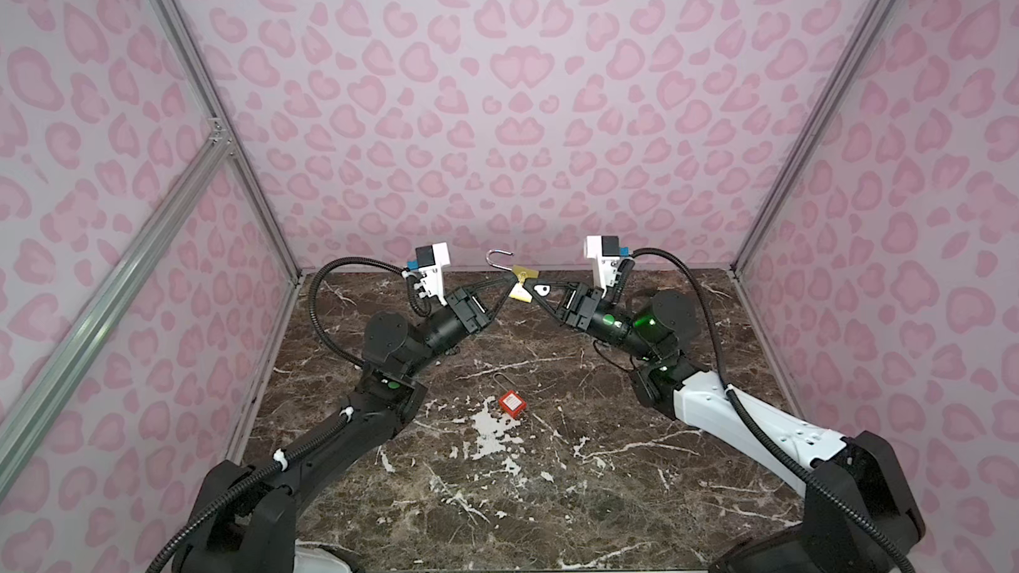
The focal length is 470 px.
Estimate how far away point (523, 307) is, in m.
1.155
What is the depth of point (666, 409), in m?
0.620
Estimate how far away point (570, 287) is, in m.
0.649
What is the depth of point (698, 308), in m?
1.144
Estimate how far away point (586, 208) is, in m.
1.131
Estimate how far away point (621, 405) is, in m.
0.978
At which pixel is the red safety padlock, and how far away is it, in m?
(511, 403), 0.960 m
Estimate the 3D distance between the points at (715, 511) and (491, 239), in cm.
76.1
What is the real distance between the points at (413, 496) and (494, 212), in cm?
65.9
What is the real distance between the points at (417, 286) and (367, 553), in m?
0.486
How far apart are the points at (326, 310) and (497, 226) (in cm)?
46.9
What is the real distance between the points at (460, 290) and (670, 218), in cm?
74.2
